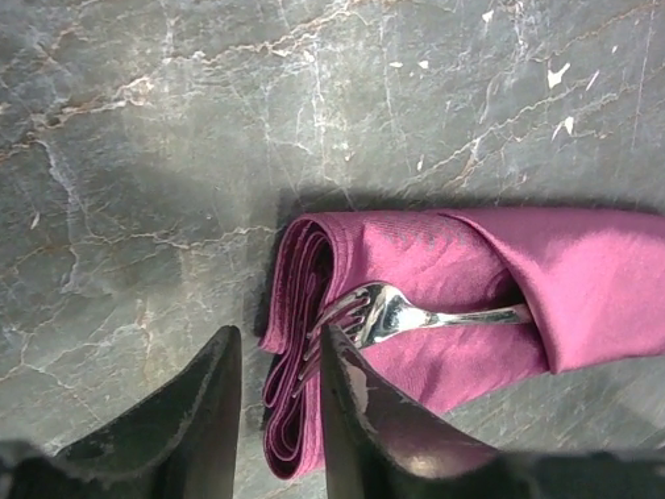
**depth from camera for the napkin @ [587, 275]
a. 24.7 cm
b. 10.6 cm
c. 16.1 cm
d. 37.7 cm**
a. 24.7 cm

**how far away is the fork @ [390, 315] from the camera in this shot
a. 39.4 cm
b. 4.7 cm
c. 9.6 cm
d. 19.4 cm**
d. 19.4 cm

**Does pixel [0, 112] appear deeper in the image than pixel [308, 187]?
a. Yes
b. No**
b. No

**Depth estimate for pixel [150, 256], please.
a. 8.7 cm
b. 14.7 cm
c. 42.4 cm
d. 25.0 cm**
b. 14.7 cm

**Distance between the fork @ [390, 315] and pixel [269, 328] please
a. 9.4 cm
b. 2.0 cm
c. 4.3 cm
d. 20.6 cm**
c. 4.3 cm

